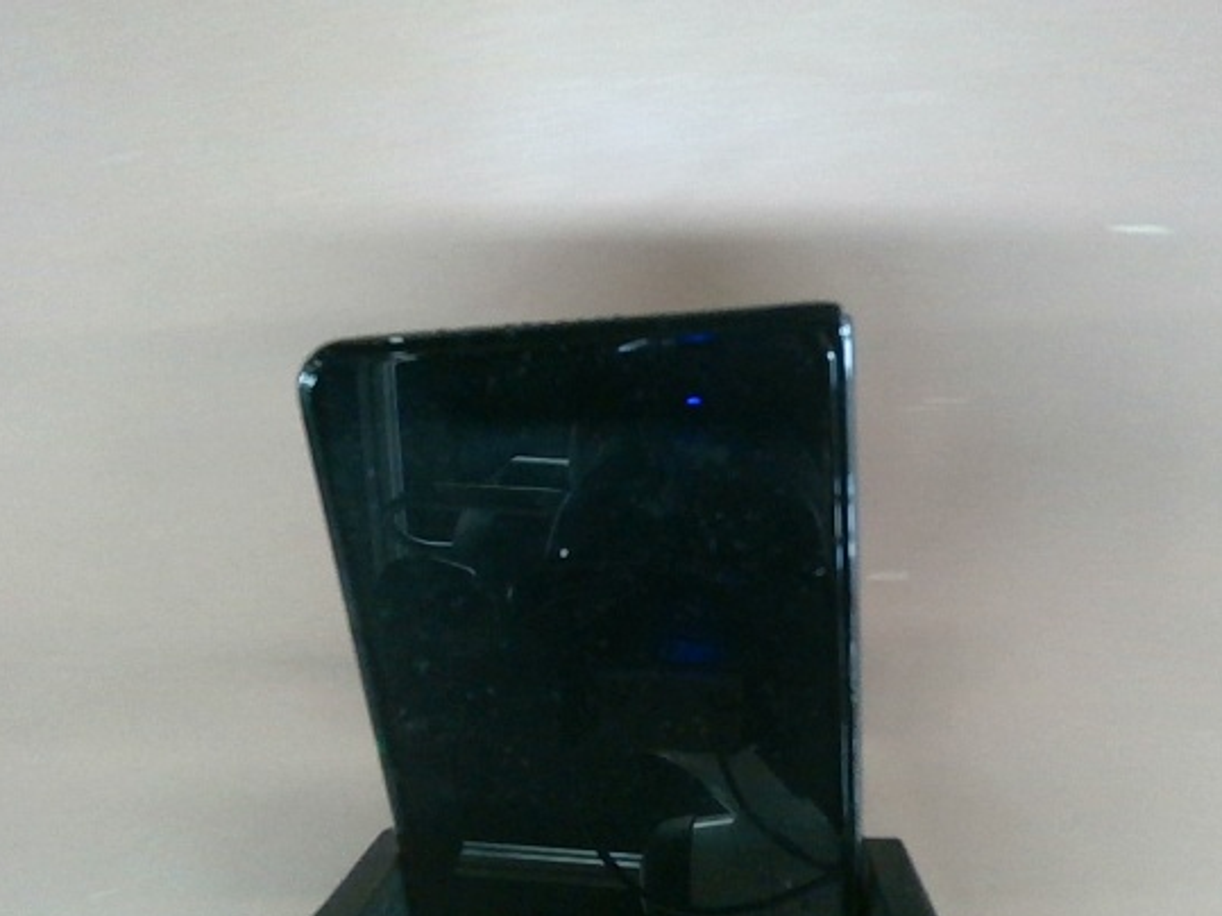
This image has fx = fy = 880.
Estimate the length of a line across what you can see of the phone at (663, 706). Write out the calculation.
Real size ≈ 7.0 cm
Opposite edges: (374, 728), (855, 692)
Apparent size = √((855 - 374)² + (728 - 692)²) = 482 px
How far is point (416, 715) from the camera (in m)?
0.13
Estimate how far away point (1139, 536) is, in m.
0.20
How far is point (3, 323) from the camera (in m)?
0.19
